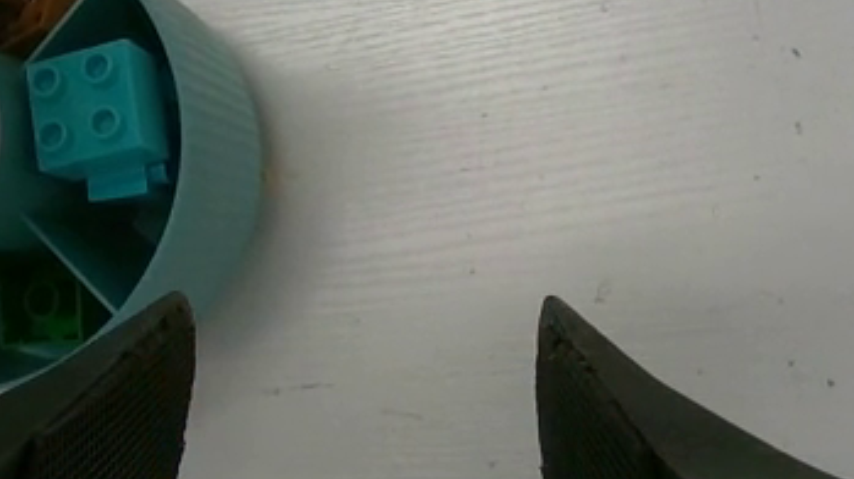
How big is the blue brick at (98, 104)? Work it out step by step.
Physical size ≈ 4.4 cm
Edges: (91, 50), (110, 198)
Size in pixels = √((110 − 91)² + (198 − 50)²) = 149 px
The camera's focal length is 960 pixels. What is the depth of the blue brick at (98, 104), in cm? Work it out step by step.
Distance from the camera = focal length × physical size / size in pixels = 960 × 4.4 / 149 = 28.3 cm
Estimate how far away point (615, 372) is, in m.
0.112
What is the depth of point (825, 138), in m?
0.331
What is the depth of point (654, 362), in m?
0.339
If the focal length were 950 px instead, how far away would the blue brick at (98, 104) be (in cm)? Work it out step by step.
Distance from the camera = focal length × physical size / size in pixels = 950 × 4.4 / 149 = 28.1 cm
